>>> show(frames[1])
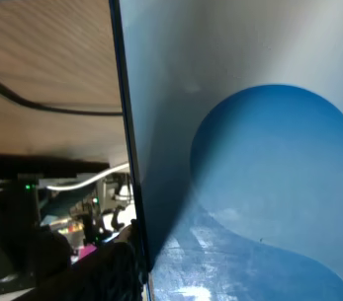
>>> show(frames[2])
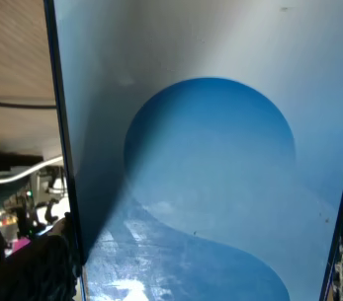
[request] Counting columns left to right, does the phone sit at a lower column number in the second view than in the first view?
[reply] yes
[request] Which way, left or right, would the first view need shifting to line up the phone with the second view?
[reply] left
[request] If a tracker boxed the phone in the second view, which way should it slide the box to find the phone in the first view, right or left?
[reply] right
